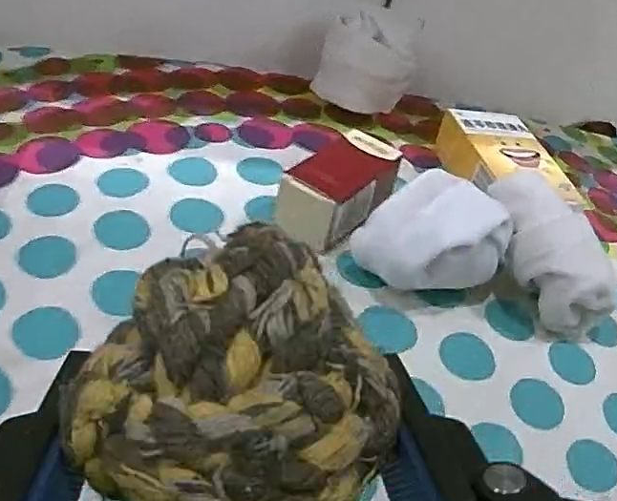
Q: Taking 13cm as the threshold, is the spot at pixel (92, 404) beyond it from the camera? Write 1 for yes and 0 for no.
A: 0
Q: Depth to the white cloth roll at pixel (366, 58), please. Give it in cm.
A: About 33.2cm from the camera.
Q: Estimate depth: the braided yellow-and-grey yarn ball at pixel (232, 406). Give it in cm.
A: The braided yellow-and-grey yarn ball at pixel (232, 406) sits about 8.0cm away.
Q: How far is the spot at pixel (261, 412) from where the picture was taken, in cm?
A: About 8.0cm from the camera.
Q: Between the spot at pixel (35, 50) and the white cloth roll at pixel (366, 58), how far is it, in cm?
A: roughly 22.1cm
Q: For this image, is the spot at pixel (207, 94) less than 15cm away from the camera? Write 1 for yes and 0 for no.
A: 0
